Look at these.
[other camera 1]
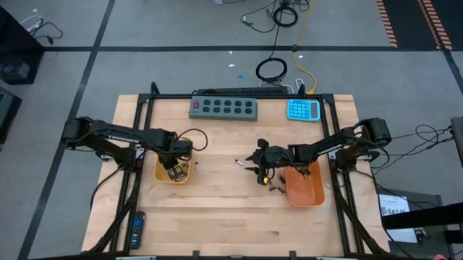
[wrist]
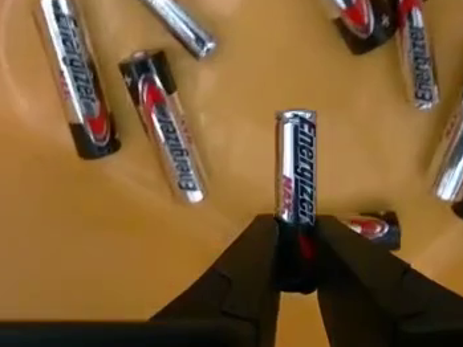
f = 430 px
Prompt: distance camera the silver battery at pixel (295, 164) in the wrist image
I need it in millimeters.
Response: Depth: 99 millimetres.

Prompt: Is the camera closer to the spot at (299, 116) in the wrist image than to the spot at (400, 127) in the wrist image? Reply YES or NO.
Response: YES

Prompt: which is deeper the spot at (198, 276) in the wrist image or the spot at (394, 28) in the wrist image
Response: Farther: the spot at (198, 276) in the wrist image

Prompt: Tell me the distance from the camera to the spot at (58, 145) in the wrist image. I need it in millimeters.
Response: 147 millimetres or so.

